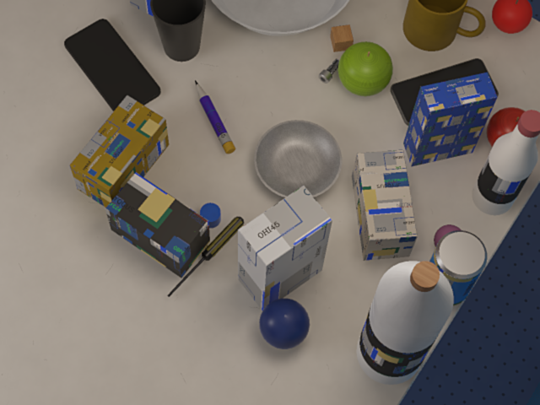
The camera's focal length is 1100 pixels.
Operator: Which sits closer to the camera, the can located at [460, 261] or the phone located at [111, 65], in this frame?
Robot: the can
Operator: What depth would a depth sensor at the camera report for the mug located at [438, 25]?
Robot: ~1.59 m
Operator: Distance of the box located at [449, 118] from the lens?
Robot: ~1.46 m
Operator: How far does the camera sit from point [260, 284]?
Robot: ~1.41 m
